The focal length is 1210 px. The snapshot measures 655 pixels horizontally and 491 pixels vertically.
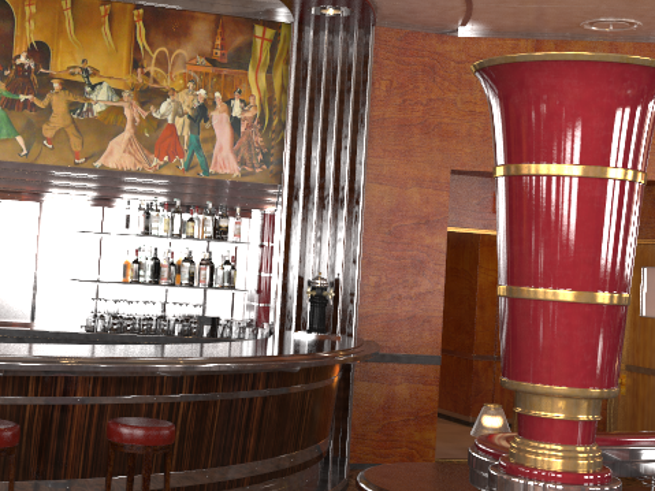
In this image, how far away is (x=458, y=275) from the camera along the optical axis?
1350cm

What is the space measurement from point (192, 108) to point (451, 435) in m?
4.66

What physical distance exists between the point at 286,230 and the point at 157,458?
329 cm

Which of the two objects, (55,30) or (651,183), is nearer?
(55,30)

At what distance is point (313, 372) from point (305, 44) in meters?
2.98

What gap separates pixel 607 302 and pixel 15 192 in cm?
747

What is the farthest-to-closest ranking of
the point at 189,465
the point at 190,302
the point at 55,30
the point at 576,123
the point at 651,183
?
the point at 651,183
the point at 190,302
the point at 55,30
the point at 189,465
the point at 576,123

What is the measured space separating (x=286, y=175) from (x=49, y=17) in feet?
7.41

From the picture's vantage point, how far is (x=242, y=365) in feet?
22.5

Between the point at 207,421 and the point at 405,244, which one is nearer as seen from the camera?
the point at 207,421

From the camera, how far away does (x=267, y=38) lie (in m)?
9.80

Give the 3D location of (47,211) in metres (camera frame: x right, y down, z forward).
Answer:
(-2.19, -0.26, 9.31)

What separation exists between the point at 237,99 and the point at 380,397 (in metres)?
2.65

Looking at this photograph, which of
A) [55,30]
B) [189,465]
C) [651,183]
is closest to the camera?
[189,465]

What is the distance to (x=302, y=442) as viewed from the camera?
8.12 meters

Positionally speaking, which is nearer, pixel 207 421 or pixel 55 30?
pixel 207 421

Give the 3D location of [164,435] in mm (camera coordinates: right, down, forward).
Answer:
(-808, 943, 6021)

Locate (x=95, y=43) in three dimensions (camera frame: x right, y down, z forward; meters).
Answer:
(-1.80, -1.57, 9.23)

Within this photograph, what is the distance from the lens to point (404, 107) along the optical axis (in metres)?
9.96

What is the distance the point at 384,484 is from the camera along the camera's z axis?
3773 mm

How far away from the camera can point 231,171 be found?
9.69 m

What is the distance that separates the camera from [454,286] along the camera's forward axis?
13565mm

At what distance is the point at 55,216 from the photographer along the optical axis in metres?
9.34
